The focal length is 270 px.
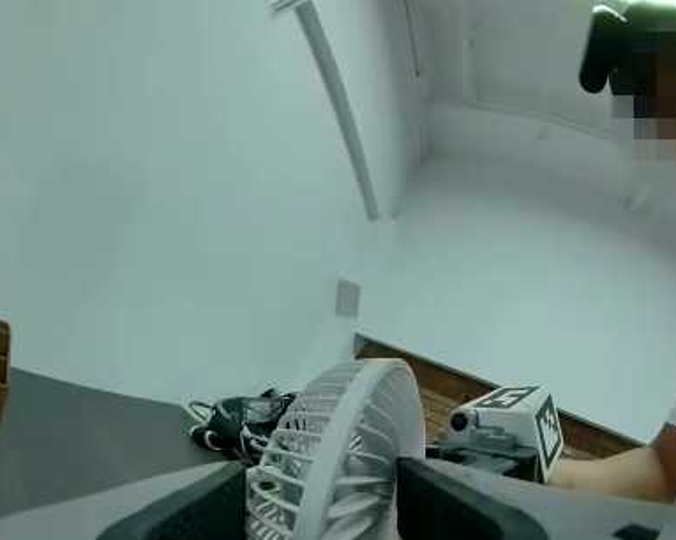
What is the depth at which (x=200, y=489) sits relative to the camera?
51 mm

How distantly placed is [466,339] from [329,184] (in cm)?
114.2

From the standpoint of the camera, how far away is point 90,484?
21.1cm

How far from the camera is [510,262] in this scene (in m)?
1.637

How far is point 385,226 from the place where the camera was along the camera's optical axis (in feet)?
6.360

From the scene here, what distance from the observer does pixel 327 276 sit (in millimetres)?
1472

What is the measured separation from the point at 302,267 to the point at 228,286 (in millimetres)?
427

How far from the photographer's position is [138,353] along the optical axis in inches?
24.02

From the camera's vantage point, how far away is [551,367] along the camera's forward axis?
49.00 inches

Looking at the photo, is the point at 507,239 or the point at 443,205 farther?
the point at 443,205

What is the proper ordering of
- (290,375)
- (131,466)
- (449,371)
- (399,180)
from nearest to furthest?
(131,466) < (290,375) < (449,371) < (399,180)

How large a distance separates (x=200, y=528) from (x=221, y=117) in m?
0.913

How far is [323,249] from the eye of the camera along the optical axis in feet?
4.525

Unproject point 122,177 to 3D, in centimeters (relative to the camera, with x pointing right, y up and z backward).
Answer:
(-49.1, 24.3, -52.5)

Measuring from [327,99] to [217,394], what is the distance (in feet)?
4.351

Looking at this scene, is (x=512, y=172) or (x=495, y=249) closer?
(x=495, y=249)

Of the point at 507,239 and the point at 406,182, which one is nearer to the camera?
the point at 507,239

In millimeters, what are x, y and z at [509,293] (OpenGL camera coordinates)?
(1068, -108, -1533)

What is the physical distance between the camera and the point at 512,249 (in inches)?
66.03

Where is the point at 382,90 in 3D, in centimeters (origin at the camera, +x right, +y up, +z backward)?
(24.7, 100.2, -141.6)

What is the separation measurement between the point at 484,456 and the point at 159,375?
2.825 ft

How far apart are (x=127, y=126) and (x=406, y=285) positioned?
158.3 cm

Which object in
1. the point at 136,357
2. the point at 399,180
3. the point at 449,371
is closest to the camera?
the point at 136,357
